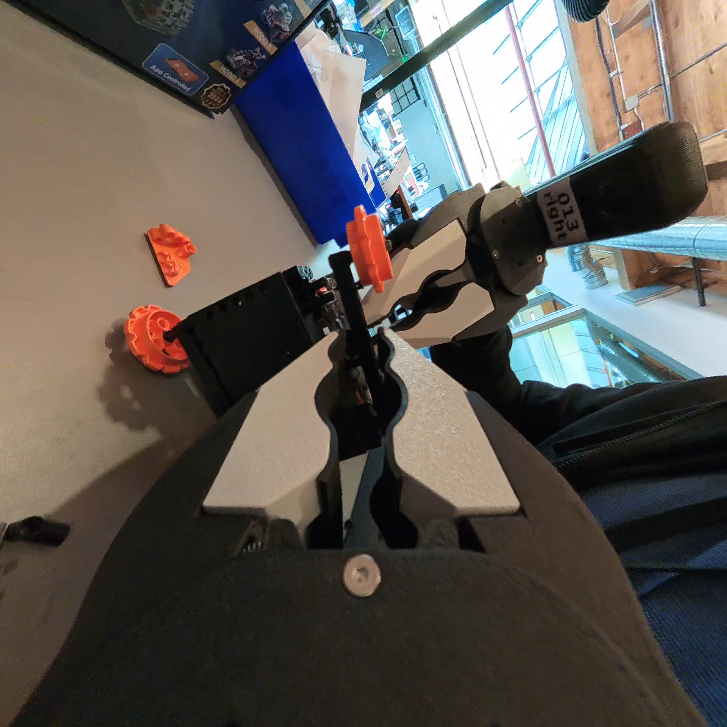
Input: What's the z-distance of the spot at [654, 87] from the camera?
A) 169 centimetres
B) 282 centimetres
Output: B)
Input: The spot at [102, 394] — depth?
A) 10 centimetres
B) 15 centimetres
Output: B)
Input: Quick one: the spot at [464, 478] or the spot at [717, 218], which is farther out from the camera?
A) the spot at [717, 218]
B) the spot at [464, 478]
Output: A)
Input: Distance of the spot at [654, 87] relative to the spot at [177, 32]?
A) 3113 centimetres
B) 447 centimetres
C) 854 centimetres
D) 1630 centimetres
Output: B)
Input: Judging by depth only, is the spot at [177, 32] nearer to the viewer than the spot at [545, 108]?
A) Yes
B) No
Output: A)
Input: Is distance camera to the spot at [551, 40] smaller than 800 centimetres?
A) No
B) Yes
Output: B)
